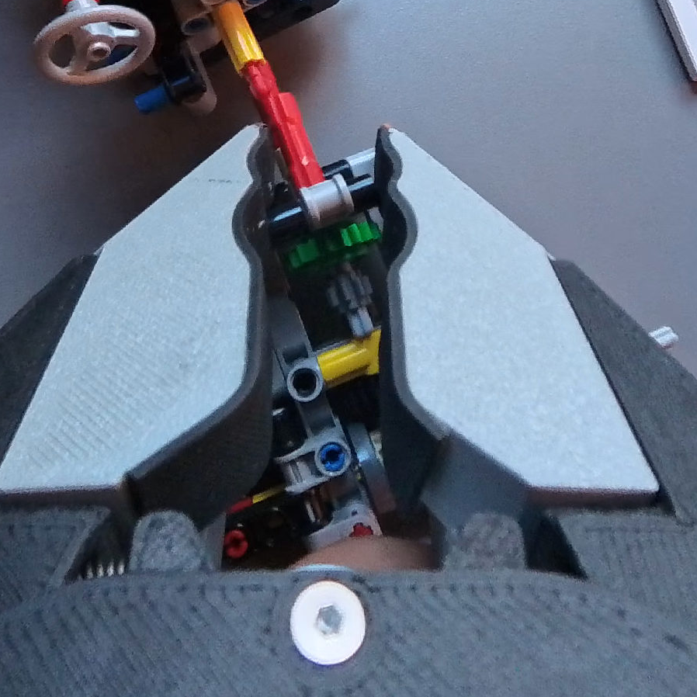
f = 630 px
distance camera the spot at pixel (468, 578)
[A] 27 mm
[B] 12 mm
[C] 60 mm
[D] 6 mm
[C] 60 mm
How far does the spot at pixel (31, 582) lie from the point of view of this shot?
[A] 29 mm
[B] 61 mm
[B] 61 mm
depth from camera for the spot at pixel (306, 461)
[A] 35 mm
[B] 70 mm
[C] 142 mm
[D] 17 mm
[C] 142 mm
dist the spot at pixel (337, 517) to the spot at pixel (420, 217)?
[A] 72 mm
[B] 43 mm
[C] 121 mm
[A] 72 mm
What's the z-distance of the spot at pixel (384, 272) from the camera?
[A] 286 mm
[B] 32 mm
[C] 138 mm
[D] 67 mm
[C] 138 mm
